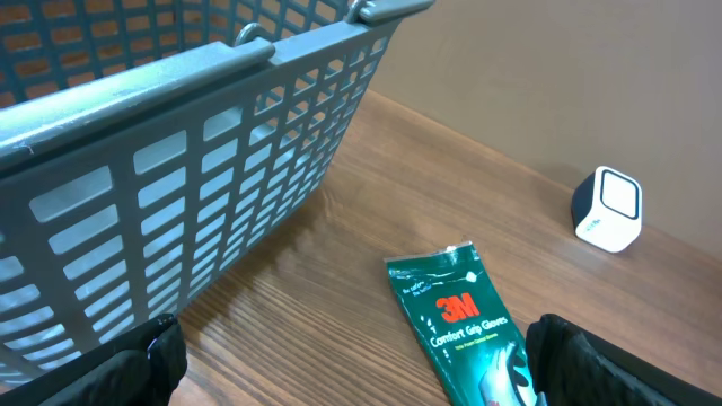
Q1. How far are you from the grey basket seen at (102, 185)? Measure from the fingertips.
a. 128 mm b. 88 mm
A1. a. 128 mm

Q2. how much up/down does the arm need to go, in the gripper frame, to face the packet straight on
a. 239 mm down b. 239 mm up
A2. a. 239 mm down

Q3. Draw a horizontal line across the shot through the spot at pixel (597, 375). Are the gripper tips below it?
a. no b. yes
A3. a. no

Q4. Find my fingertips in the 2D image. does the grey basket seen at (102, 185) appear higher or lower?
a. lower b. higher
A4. b. higher

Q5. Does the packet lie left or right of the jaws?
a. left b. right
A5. b. right

